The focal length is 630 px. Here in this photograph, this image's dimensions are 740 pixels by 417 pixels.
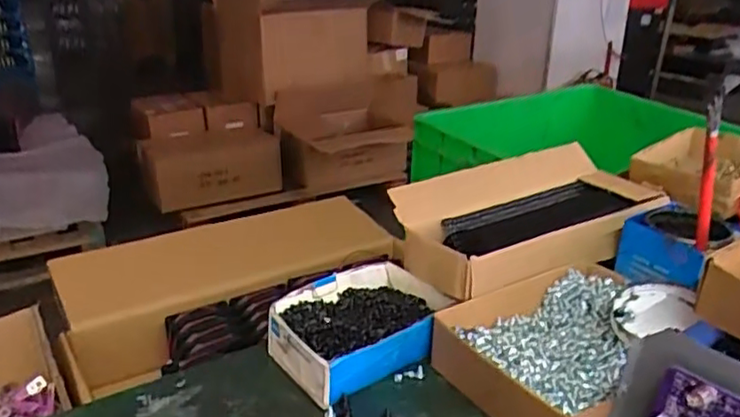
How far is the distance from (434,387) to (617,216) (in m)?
0.293

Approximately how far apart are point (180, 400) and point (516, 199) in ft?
1.403

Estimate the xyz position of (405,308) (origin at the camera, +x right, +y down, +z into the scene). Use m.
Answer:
(0.036, 0.099, 0.626)

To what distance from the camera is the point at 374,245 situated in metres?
1.116

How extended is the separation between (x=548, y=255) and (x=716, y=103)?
20.9 centimetres

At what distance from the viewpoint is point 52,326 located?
83.2cm

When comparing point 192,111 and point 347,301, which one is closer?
point 347,301

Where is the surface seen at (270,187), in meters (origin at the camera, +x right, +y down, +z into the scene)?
(-0.386, -0.081, 2.431)

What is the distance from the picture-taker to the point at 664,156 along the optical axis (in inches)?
34.33

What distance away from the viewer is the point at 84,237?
204.5cm

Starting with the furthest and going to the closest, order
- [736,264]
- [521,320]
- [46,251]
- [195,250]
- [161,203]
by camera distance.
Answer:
[161,203]
[46,251]
[195,250]
[521,320]
[736,264]

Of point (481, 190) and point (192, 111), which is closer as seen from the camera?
point (481, 190)

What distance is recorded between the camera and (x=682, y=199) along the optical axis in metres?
0.798

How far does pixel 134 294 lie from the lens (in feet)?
3.631

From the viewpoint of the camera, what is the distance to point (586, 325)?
2.011 feet

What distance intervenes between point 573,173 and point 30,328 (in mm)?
725

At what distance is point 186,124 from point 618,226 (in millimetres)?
2171

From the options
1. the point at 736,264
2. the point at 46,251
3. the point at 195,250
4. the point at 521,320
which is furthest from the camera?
the point at 46,251

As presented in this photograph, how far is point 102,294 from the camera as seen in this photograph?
3.644 feet

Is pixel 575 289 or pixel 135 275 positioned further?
pixel 135 275

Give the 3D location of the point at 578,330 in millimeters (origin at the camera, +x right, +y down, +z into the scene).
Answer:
(202, 118, 610)

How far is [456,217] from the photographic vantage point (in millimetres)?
689

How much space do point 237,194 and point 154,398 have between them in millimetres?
1966
